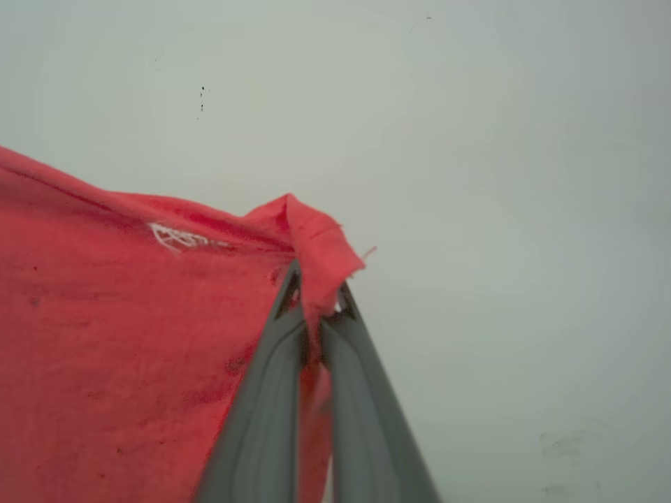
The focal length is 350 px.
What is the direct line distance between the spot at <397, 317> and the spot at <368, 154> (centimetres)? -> 24.6 centimetres
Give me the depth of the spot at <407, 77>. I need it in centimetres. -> 40.9 centimetres
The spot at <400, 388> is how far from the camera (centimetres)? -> 55.9 centimetres
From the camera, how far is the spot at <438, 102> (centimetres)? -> 40.7 centimetres
